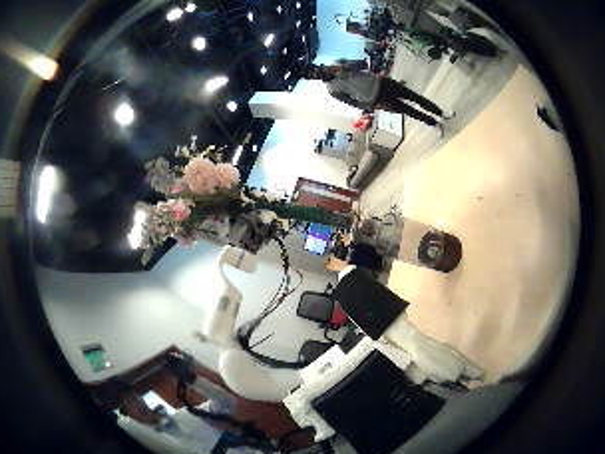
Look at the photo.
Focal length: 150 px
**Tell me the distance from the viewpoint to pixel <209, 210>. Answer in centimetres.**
31

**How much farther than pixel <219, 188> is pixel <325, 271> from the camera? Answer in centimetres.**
258

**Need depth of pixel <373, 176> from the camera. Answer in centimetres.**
340

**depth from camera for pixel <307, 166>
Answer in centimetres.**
417

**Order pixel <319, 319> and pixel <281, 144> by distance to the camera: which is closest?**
pixel <319, 319>

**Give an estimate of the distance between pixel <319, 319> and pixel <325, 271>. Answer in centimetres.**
105

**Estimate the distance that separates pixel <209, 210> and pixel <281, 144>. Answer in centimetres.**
466

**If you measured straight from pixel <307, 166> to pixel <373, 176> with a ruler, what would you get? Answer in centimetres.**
186

